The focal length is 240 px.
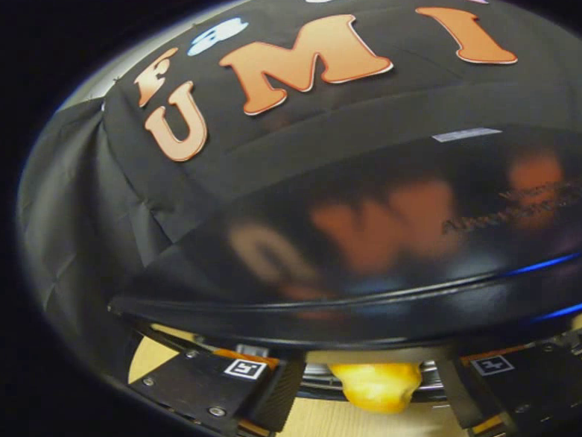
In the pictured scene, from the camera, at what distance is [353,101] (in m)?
0.544

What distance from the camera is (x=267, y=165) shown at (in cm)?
73.0

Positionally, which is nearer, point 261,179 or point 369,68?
point 369,68

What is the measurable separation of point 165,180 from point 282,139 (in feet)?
1.808

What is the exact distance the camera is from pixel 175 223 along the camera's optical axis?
1.023m

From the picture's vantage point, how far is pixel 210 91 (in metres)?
0.646

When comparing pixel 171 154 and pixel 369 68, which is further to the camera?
pixel 171 154

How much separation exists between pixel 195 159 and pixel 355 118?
1.818ft

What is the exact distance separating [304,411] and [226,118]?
790 mm

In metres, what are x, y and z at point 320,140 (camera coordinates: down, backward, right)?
(-0.243, -0.635, 0.067)

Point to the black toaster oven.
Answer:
[407, 253]

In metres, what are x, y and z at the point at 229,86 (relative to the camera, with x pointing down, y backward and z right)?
(-0.446, -0.625, -0.225)

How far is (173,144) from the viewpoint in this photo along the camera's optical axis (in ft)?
2.589

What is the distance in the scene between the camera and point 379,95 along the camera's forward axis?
0.513 m

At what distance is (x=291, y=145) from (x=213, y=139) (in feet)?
0.903

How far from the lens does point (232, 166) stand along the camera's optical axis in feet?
2.529

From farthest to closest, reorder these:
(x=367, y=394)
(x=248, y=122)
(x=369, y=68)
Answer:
(x=248, y=122)
(x=369, y=68)
(x=367, y=394)

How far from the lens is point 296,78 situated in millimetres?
557
